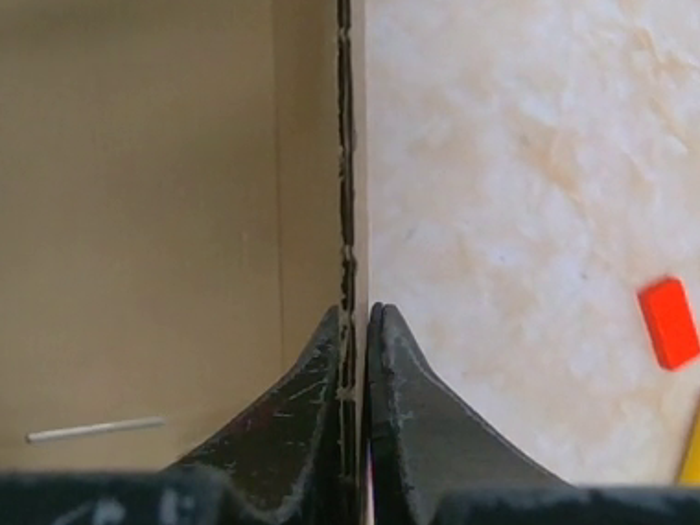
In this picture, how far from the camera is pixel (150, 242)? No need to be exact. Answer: 367mm.
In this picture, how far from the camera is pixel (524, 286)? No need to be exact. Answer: 443mm.
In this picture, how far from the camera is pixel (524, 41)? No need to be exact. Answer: 425mm.
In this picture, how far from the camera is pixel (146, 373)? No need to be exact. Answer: 377mm.
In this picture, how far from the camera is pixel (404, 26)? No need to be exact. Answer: 404mm.
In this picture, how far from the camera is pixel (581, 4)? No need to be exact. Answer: 433mm.
